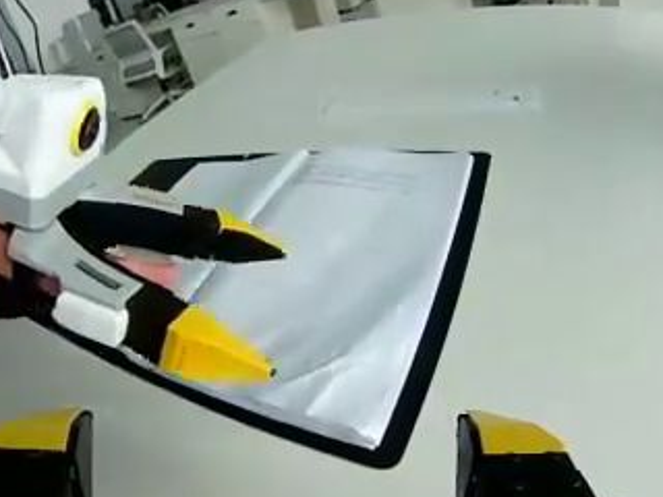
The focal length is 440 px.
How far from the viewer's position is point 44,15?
10.732 feet

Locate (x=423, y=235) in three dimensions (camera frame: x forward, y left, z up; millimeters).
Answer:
(339, -73, 10)

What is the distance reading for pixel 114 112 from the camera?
3.441 metres

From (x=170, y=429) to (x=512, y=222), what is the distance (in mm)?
297

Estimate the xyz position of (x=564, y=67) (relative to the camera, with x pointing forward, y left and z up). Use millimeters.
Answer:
(545, -356, 259)

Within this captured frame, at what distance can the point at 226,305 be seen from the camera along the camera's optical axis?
0.324 metres

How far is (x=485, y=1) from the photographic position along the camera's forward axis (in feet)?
12.082

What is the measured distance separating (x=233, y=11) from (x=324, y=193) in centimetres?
258.2

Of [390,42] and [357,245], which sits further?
[390,42]

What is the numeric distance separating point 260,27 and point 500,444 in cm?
280.0

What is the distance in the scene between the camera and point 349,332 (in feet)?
0.905

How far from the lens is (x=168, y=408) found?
27.1cm

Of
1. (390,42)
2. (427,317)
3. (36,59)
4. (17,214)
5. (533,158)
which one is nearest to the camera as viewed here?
(17,214)

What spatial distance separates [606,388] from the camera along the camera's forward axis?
0.683 ft

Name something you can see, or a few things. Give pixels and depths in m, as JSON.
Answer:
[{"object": "folder", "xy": [353, 245], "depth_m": 0.347}]

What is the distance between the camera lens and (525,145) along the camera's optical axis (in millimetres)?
413

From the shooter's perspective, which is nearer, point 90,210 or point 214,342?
point 214,342

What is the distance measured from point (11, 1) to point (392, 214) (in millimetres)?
4735
